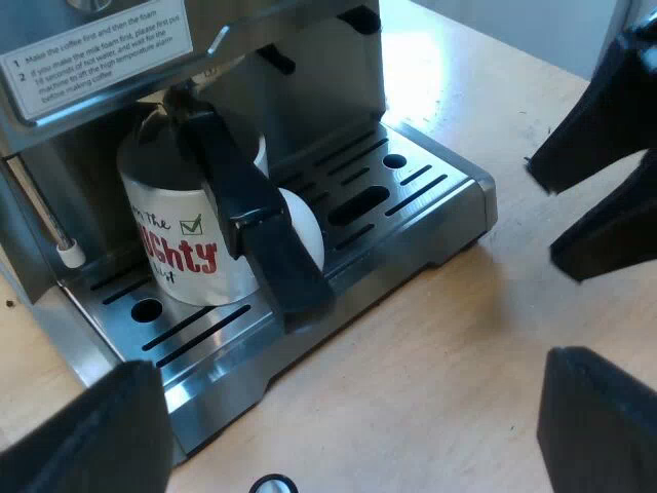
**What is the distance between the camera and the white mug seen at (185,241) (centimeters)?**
34.5 centimeters

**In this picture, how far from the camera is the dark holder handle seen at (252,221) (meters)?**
0.241 meters

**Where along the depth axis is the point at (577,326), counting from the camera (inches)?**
17.7 inches

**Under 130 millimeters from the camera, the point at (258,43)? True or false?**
False

